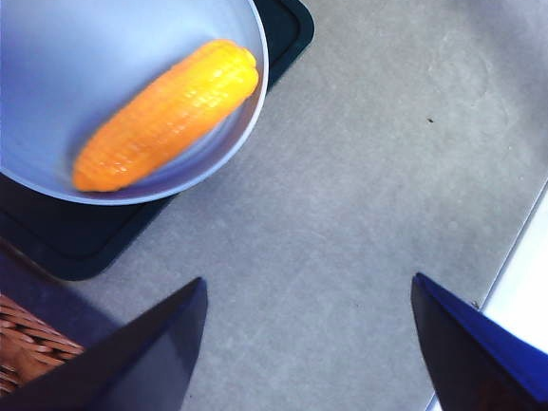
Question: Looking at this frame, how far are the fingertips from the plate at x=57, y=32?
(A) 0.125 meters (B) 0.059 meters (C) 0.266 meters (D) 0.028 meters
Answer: C

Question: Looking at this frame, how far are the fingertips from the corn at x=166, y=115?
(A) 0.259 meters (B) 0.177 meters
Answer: B

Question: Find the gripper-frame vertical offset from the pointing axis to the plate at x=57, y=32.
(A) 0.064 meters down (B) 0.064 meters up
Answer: B

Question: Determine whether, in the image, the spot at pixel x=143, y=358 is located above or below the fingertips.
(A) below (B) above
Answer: A

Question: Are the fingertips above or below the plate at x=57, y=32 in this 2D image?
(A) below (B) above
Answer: A

